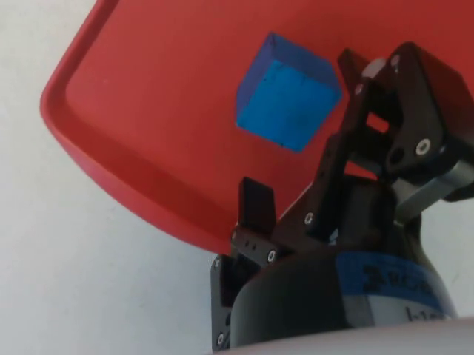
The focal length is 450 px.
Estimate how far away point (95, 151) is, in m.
0.34
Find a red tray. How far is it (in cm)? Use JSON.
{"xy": [137, 101], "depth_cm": 33.3}
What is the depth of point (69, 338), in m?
0.52
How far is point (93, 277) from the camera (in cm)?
45.9
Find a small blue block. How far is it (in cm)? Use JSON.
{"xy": [289, 92], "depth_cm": 27.3}
